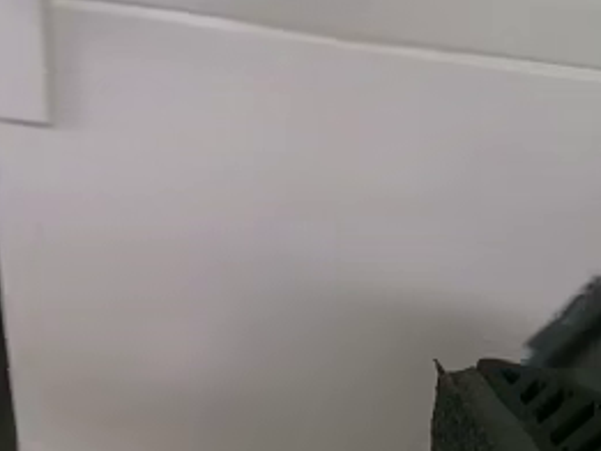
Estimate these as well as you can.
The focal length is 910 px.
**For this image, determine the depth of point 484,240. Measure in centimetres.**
The depth is 38.2 centimetres.

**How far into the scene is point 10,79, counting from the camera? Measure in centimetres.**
32.6 centimetres or so.

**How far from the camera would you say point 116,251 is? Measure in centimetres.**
It's 39.3 centimetres away.

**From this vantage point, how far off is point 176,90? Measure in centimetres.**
Somewhere near 33.9 centimetres.

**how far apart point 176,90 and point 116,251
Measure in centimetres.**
Estimated: 8.8 centimetres.

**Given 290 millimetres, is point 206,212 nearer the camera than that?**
no

